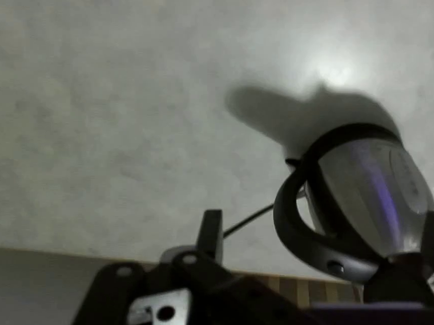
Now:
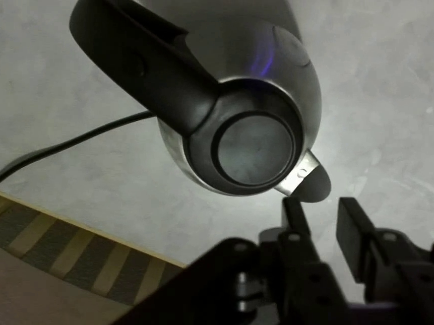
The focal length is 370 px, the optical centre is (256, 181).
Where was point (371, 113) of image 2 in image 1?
out of view
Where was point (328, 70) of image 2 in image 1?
[421, 138]
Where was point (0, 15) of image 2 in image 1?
[172, 169]
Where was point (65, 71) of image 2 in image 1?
[221, 189]
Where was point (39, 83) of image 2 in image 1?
[205, 201]
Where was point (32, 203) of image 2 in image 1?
hidden
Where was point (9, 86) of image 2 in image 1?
[185, 207]
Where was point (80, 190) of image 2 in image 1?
[244, 253]
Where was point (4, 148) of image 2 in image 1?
[189, 242]
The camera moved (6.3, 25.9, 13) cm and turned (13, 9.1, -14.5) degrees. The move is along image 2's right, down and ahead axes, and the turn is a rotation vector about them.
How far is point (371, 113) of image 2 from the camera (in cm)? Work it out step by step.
Same point in image 1: out of view, so can't triangulate
Estimated depth: about 48.7 cm
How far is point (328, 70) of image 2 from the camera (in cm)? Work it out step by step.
Same point in image 1: (421, 138)
Lens distortion: small
With the camera's turn undone = (421, 138) rotated by (-13, -9.1, 14.5) degrees = (351, 255)
Shift in y = 255 - 70 = 185 px
Pixels from centre = 255 - 181 = 74 px
Depth = (focal length * move down - pixels from centre * move ahead) / shift = (370 * 25.9 - 74 * 13) / 185 = (9583 - 962) / 185 = 8621 / 185 = 46.6 cm
